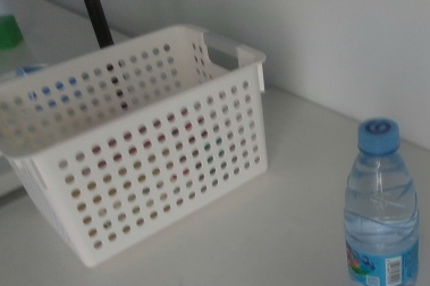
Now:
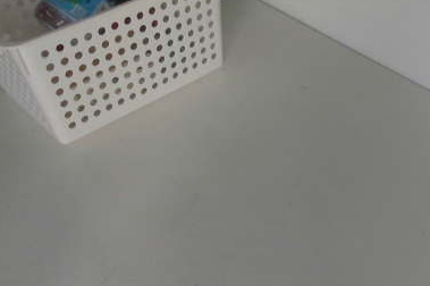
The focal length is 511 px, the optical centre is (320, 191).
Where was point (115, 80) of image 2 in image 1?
[145, 190]
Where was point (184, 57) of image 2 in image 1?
[224, 162]
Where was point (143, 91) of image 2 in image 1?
[179, 202]
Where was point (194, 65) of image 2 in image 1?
[236, 170]
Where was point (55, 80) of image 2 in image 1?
[75, 193]
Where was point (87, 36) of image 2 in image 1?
[112, 143]
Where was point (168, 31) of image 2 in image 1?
[204, 133]
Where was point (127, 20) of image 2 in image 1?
[157, 123]
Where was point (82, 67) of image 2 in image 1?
[106, 178]
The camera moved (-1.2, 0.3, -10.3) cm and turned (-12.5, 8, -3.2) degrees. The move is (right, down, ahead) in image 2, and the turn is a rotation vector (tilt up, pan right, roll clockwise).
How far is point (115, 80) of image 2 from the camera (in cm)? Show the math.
Match in image 1: (145, 190)
Lens distortion: small
Without the rotation = (145, 190) rotated by (12.5, -8, 3.2) degrees = (58, 60)
Disparity in x = 58 − 115 = -57 px
Pixels from centre = 58 − 320 = -262 px
Depth = (focal length × move right − pixels from centre × move ahead) ÷ disparity = (511 × (-1.2) − (-262) × (-10.3)) ÷ (-57) = (-613.2 − 2698.6) ÷ (-57) = -3311.8 ÷ (-57) = 58.1 cm
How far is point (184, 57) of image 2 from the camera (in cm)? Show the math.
Match in image 1: (224, 162)
Lens distortion: small
Without the rotation = (224, 162) rotated by (12.5, -8, 3.2) degrees = (147, 35)
Disparity in x = 147 − 184 = -37 px
Pixels from centre = 147 − 320 = -173 px
Depth = (focal length × move right − pixels from centre × move ahead) ÷ disparity = (511 × (-1.2) − (-173) × (-10.3)) ÷ (-37) = (-613.2 − 1781.9) ÷ (-37) = -2395.1 ÷ (-37) = 64.7 cm
